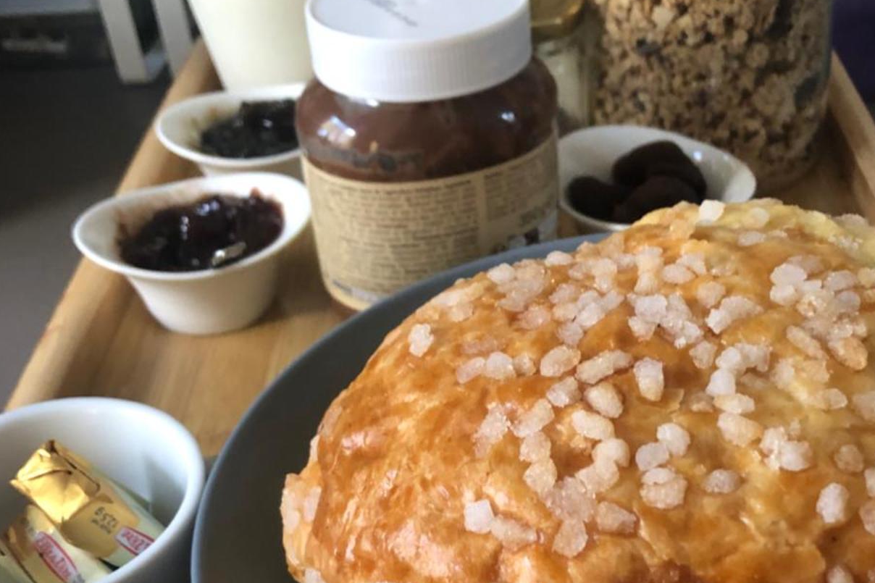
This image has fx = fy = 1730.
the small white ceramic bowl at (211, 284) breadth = 0.089 metres.
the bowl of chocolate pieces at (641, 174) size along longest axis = 0.083 metres.
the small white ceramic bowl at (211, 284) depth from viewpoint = 0.714 metres.
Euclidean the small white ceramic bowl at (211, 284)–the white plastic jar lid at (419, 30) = 0.146 metres.
